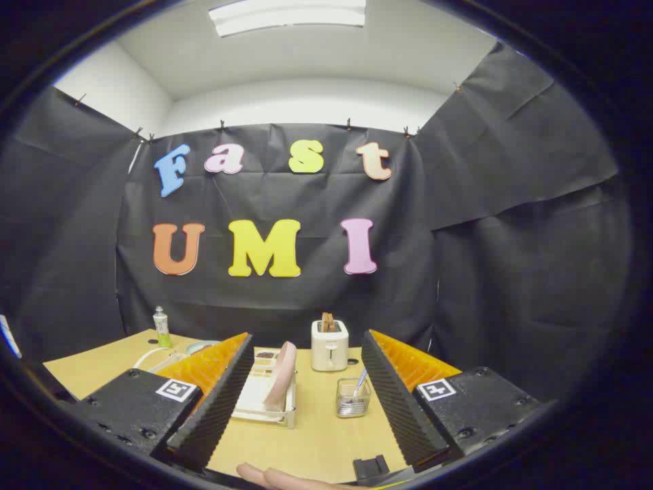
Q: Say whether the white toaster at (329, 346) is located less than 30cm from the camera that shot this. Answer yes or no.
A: no
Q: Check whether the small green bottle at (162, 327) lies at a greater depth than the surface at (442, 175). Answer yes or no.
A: no
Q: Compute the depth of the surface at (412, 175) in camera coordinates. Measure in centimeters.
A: roughly 105.9cm
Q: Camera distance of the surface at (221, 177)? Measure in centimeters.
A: roughly 93.4cm
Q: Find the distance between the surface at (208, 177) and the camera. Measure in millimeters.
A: roughly 924mm
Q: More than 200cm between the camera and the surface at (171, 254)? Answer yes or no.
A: no
